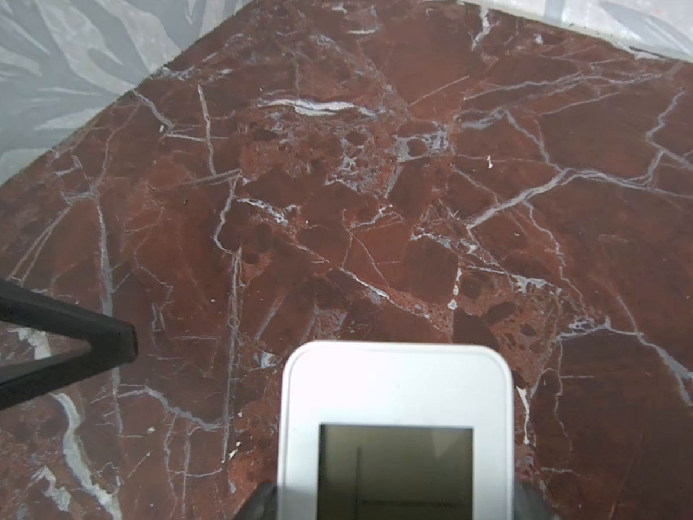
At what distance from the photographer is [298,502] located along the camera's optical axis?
0.291 ft

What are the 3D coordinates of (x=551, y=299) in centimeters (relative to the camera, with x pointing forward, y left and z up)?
(21.9, -12.1, -2.2)

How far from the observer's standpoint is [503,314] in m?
0.222

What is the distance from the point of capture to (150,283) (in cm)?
31.5

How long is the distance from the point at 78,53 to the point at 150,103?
0.445 ft

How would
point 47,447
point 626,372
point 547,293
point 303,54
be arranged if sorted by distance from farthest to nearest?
point 303,54 → point 47,447 → point 547,293 → point 626,372

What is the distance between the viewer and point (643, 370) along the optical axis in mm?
186

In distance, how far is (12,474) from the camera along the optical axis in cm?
26.4

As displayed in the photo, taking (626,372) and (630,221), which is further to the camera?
(630,221)

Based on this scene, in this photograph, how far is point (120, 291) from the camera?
319 mm

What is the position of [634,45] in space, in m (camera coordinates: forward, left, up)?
(0.312, -0.242, 0.169)

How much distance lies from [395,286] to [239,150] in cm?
20.5

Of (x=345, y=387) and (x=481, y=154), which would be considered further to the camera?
(x=481, y=154)

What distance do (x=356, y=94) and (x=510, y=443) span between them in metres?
0.336

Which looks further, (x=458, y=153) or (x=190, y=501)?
(x=458, y=153)

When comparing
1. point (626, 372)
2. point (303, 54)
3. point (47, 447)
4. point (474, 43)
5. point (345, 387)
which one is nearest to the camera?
point (345, 387)

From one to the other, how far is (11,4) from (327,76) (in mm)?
339

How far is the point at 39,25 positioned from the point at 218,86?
21.4cm

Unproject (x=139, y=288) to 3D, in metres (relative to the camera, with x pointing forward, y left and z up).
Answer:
(0.316, 0.154, -0.021)

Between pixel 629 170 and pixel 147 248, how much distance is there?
14.27 inches

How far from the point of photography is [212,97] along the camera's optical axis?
428mm

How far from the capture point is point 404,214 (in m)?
0.281

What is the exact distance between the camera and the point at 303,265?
283 millimetres
